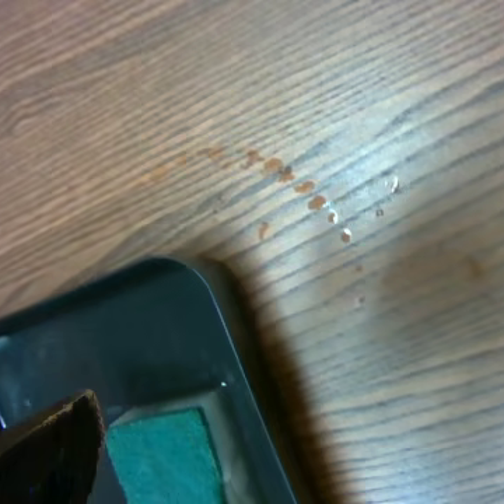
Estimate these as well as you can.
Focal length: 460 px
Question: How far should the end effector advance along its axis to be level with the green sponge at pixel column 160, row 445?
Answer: Something like 8.8 centimeters.

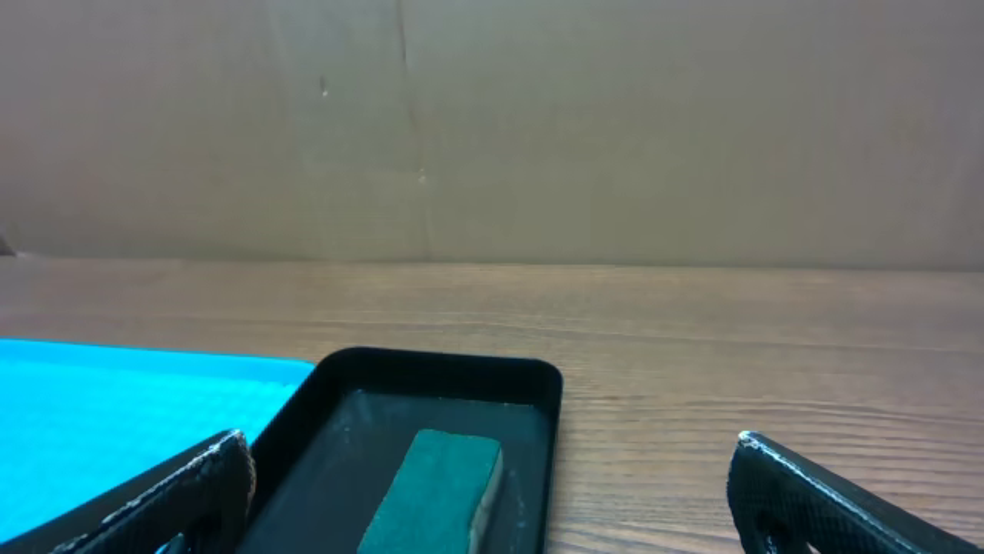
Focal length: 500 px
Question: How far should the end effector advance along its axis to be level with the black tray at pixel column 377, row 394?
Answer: Something like 25.8 centimeters.

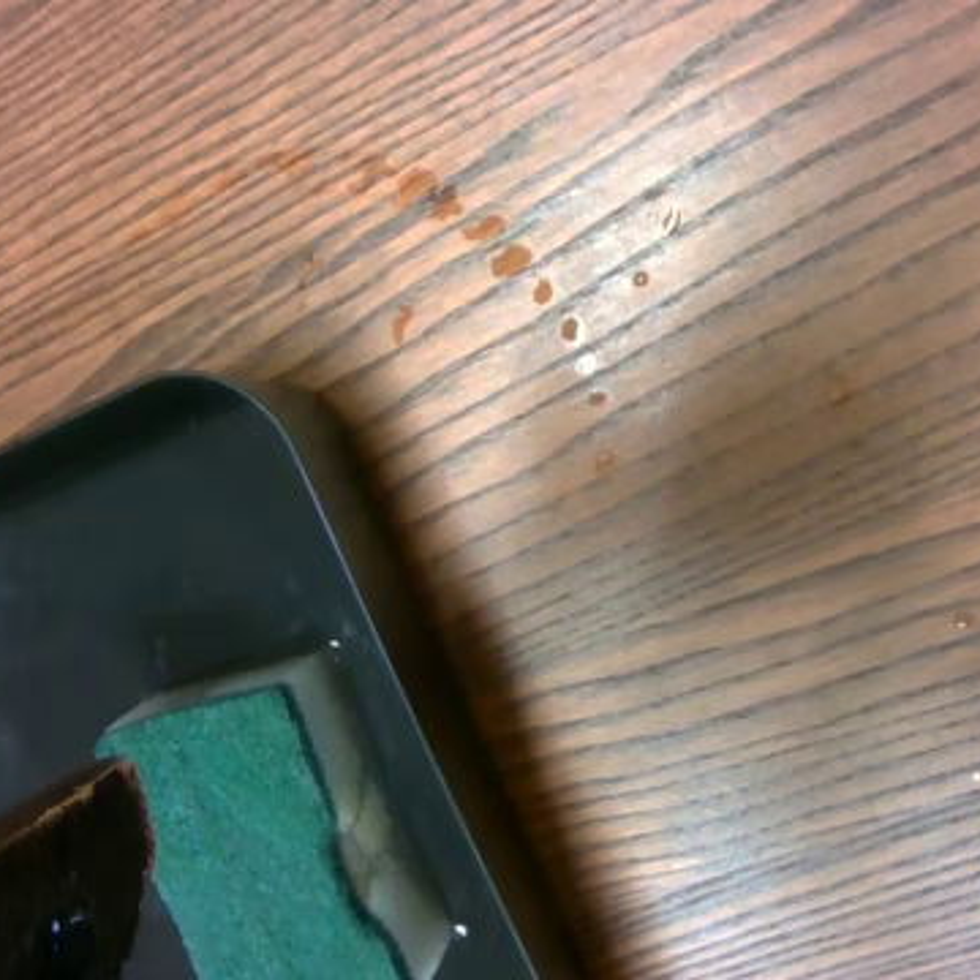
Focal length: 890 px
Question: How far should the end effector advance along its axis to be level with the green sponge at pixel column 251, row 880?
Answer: Something like 8.6 centimeters.

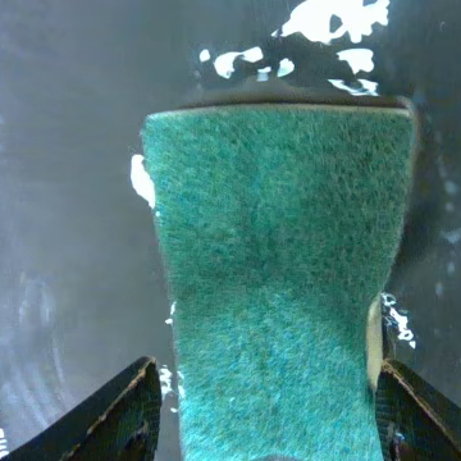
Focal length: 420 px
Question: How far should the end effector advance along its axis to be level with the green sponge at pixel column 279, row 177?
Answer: Something like 2.6 centimeters.

